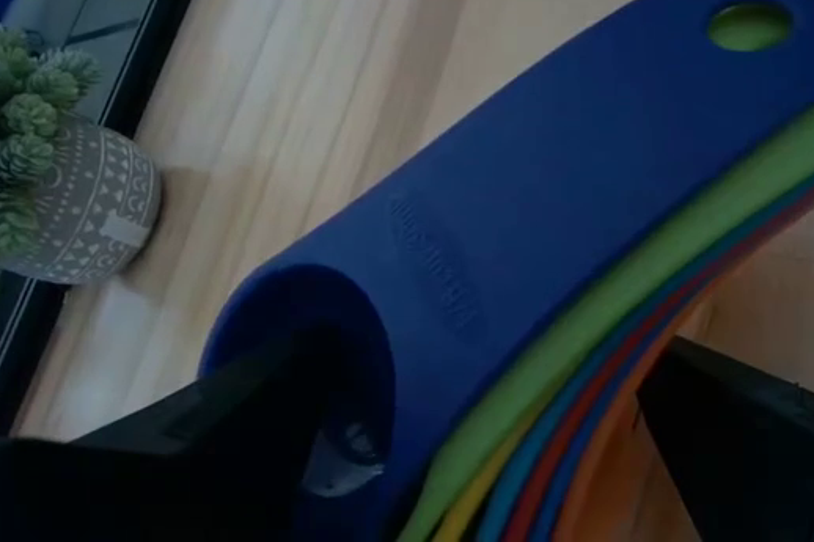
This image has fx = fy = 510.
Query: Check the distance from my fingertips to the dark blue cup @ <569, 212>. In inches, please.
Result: Roughly 1.9 in.
